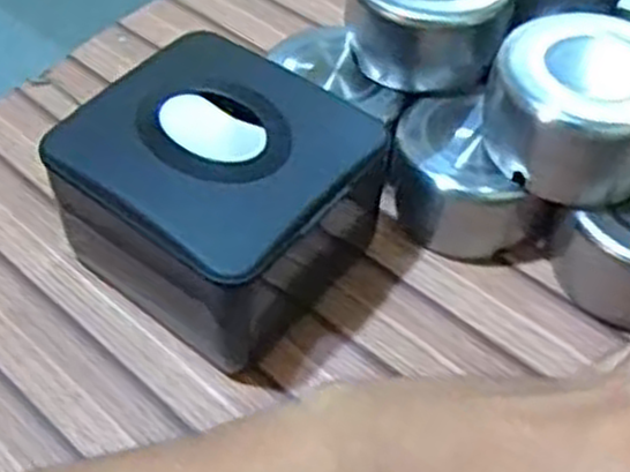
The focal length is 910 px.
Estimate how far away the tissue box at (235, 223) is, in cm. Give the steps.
Opposite edges: (96, 94), (336, 281)
Actual size ≈ 14.8 cm
Apparent size = √((336 - 96)² + (281 - 94)²) = 304 px
Distance = focal length · actual size / apparent size = 910 · 14.8 / 304 = 44.3 cm
